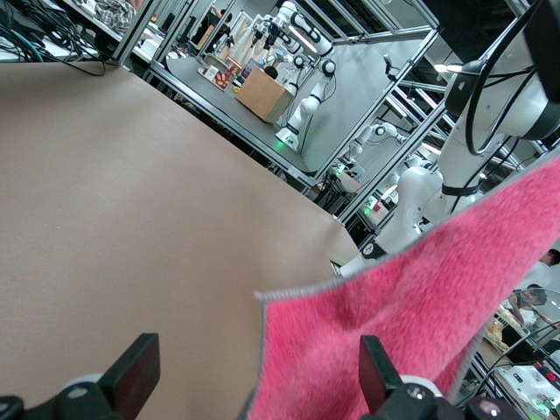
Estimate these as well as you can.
Which one is less deep in the scene, the point at (27, 209) or the point at (42, 59)?
The point at (27, 209).
How far from the camera would you say the point at (212, 408) is? A rough figure will do.
~15 in.
What's the camera's distance to the point at (354, 121)? A rough figure will do.
~96 in.
delta depth the point at (524, 376) vs the point at (156, 124)? A rough figure will do.
~14 in.
Is the point at (54, 83) less than 56 in out from the lens?
Yes.
